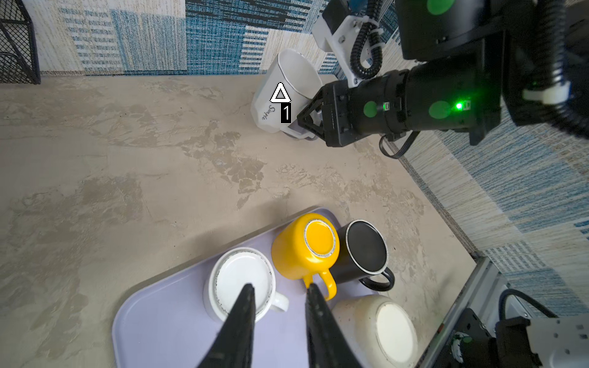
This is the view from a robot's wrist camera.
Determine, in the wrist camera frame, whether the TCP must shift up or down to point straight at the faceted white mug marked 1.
Up.
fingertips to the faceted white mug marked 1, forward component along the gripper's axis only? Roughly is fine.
0.25m.
